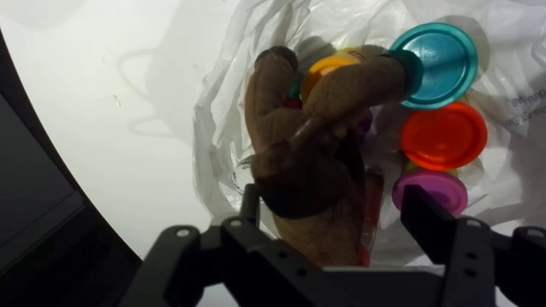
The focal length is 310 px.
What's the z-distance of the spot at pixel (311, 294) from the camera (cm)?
~7.5 cm
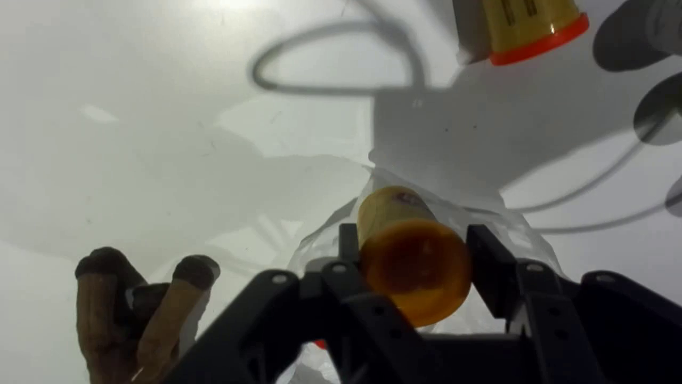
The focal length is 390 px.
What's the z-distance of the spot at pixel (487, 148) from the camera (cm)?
~28.2 cm
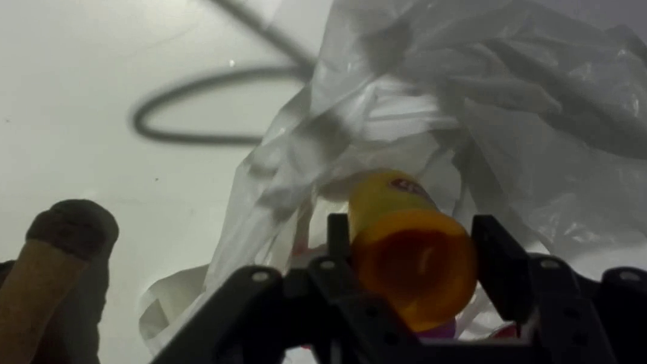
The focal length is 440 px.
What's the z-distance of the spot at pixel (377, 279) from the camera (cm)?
~15.8 cm
